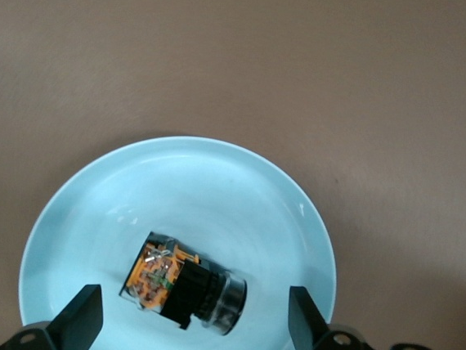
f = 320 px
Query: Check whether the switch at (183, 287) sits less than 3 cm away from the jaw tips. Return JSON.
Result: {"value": true}
